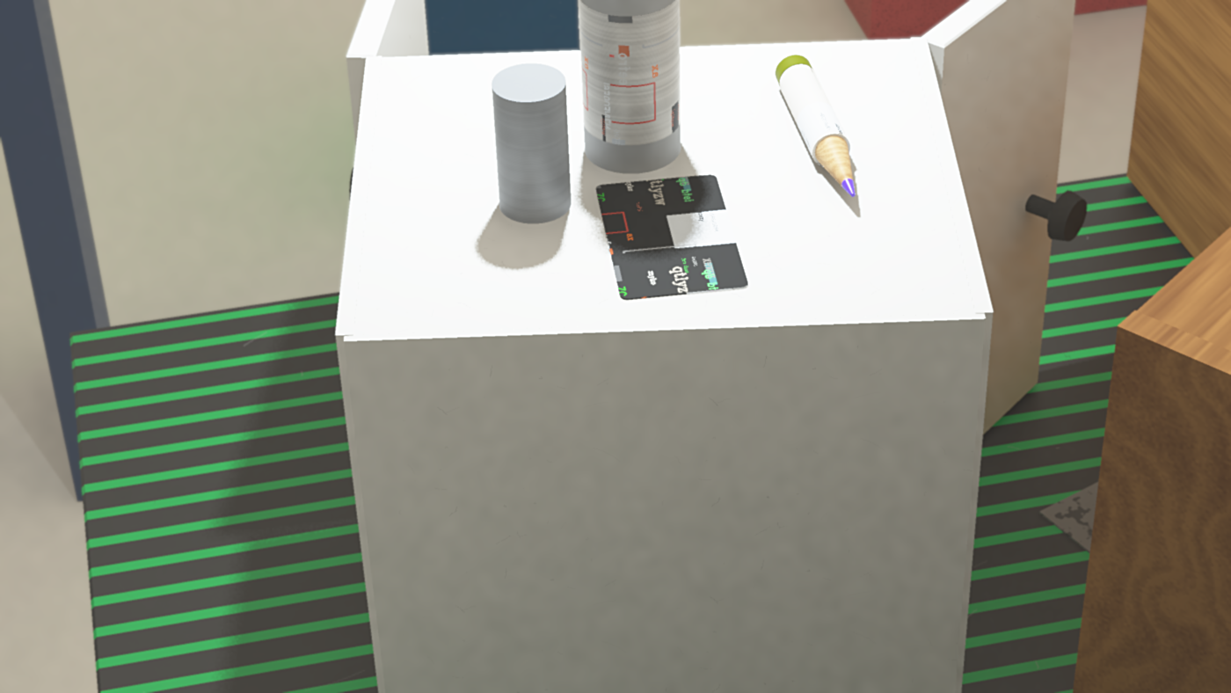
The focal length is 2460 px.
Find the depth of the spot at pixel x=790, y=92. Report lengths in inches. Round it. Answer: 44
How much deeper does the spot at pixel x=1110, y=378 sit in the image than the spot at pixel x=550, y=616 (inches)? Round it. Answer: 13
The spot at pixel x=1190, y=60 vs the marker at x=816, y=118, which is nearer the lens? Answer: marker at x=816, y=118
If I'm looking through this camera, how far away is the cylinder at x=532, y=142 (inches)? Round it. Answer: 41
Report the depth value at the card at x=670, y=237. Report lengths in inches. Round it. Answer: 41
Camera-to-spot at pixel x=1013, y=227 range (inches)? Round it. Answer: 52
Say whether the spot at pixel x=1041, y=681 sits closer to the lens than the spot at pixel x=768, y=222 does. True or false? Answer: false
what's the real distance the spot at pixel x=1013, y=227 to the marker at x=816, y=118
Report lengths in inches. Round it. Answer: 10
